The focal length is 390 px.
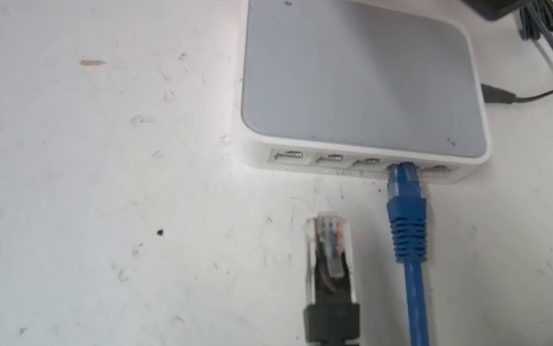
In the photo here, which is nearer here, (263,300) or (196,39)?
(263,300)

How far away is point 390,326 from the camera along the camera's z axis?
0.460ft

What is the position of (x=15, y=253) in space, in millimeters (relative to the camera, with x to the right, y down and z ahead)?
(-77, 22, 133)

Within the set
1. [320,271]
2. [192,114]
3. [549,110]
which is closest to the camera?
[320,271]

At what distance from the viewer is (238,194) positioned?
15.0 cm

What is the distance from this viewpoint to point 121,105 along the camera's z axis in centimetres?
15.4

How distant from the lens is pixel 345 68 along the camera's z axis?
0.151 metres

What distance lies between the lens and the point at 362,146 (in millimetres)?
140

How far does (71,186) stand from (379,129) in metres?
0.108

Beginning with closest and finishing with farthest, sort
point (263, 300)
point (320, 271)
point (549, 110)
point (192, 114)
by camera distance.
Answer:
point (320, 271), point (263, 300), point (192, 114), point (549, 110)

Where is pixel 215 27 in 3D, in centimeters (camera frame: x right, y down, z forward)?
(-2.5, -6.0, 17.4)

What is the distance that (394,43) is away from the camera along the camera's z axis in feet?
0.526

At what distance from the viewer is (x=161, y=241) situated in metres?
0.140

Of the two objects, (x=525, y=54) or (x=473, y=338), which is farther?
(x=525, y=54)

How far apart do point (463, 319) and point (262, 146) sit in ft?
0.326

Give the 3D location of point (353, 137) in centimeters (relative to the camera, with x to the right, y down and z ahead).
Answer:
(2.9, -1.2, 14.1)

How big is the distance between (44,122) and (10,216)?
0.103 feet

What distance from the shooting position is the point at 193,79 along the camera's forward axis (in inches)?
6.43

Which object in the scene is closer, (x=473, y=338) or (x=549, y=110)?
(x=473, y=338)

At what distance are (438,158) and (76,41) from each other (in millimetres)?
146

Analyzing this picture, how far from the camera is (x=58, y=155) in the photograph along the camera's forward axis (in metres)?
0.145

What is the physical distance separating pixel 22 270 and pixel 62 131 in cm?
4.4
